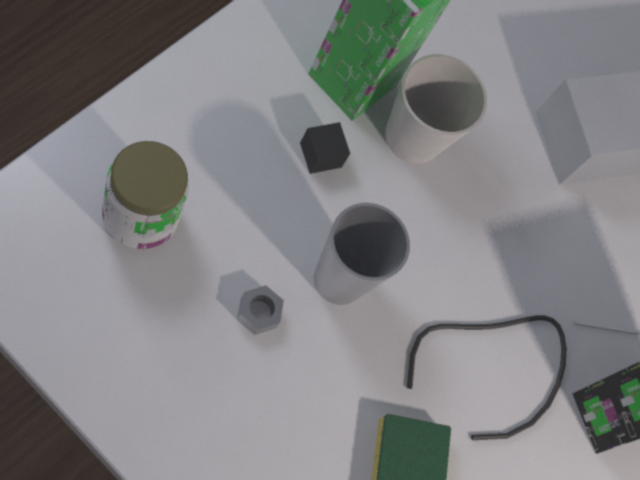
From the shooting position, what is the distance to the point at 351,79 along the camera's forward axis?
3.547 ft

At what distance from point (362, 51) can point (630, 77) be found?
0.305 metres

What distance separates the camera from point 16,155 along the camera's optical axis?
72.83 inches

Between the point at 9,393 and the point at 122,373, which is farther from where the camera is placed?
the point at 9,393

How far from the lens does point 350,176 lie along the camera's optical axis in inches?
43.67

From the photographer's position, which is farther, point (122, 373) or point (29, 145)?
point (29, 145)

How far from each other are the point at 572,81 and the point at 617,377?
315 millimetres

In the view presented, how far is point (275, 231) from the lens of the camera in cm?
106.9

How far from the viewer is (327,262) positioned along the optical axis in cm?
98.3

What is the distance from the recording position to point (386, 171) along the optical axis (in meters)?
1.121

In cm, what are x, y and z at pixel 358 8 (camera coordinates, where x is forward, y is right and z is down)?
(99.7, 3.5, -21.3)

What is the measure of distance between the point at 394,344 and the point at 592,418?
8.11 inches

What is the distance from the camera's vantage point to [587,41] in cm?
124.1

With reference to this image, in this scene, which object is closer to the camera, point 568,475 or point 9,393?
point 568,475

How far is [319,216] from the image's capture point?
108.6 cm

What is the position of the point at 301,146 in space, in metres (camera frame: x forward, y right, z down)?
(1.105, -0.019, -0.095)

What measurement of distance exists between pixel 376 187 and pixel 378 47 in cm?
16.1
